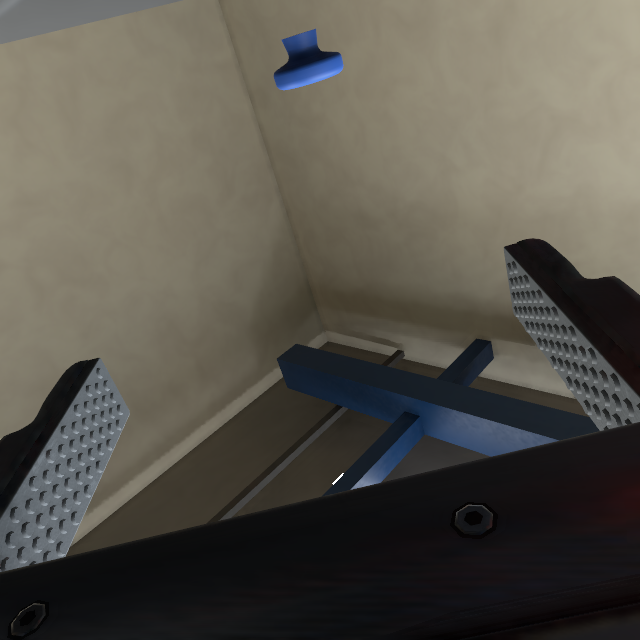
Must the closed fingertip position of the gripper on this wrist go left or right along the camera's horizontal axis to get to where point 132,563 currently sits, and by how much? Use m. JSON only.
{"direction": "left", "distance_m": 0.018}

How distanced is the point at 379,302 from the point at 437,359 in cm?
87.4

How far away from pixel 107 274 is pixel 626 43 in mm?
4349

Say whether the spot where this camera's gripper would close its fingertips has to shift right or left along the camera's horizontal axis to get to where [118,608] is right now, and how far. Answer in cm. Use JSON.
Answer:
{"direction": "left", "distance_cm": 1.8}

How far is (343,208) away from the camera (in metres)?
5.90

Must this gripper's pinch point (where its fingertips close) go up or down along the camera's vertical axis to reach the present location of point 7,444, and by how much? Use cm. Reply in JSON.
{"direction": "down", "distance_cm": 2.4}

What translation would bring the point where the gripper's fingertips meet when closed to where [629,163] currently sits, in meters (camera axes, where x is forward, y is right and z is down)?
(3.675, 2.072, -1.049)

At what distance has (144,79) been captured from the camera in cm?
518.7

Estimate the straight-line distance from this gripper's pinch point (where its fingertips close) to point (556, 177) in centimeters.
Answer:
454.4

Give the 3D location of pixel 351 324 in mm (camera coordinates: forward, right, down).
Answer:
(6827, 375, 54)

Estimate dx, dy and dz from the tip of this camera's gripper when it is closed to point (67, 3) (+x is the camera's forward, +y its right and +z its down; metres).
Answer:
(0.016, -0.072, -0.099)

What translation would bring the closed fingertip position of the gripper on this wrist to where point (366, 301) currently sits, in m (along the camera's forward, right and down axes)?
(6.264, 0.525, -0.211)

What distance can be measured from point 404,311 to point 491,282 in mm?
1183

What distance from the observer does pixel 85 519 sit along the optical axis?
538.0cm

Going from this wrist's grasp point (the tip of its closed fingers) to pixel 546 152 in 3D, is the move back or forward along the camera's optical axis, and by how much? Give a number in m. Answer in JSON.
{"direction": "forward", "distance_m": 4.017}

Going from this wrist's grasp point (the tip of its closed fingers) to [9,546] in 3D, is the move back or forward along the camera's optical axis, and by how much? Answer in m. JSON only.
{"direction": "back", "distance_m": 0.050}

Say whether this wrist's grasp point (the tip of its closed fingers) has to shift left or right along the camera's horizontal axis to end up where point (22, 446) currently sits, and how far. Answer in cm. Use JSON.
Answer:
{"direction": "left", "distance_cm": 6.0}

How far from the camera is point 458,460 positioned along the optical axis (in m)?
4.89

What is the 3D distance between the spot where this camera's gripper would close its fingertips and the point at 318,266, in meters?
6.56

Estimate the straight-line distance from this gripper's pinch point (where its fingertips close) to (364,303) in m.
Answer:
6.33
